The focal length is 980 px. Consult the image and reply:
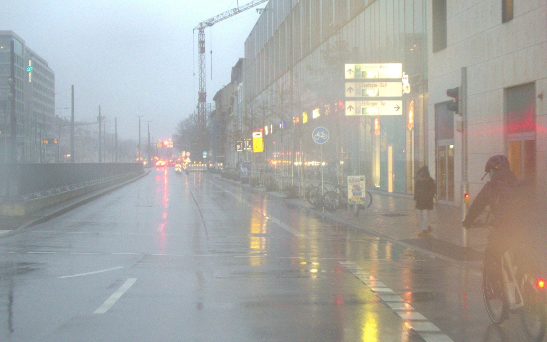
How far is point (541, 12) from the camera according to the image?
25.2m

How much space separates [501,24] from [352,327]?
10.1 m

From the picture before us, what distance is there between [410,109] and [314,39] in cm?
364

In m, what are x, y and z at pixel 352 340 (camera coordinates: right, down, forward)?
(2.48, 5.26, 29.96)

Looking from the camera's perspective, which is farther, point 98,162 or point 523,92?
point 98,162

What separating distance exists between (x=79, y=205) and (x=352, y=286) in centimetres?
918

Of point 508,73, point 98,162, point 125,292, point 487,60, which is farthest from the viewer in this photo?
point 98,162

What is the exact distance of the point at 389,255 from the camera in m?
64.0

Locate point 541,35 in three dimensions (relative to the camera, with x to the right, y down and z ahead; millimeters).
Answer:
(6963, -3392, 25229)

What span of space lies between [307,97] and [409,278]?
634 cm

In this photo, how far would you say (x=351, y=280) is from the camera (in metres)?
30.1

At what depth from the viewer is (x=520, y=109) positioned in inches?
1156

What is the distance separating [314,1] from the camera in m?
29.9

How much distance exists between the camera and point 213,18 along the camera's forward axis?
2983 cm

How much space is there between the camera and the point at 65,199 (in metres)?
31.9

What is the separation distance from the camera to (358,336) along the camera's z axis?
30.0 m

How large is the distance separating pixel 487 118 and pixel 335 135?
21.7ft

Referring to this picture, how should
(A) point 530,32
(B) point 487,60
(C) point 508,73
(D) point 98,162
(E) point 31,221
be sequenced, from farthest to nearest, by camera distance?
1. (D) point 98,162
2. (B) point 487,60
3. (C) point 508,73
4. (A) point 530,32
5. (E) point 31,221

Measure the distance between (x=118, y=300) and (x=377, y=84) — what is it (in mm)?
20019

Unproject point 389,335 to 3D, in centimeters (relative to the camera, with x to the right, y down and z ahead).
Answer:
(362, 512, 3001)

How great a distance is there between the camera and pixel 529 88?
26.5 m

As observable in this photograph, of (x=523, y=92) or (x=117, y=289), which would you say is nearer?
(x=117, y=289)
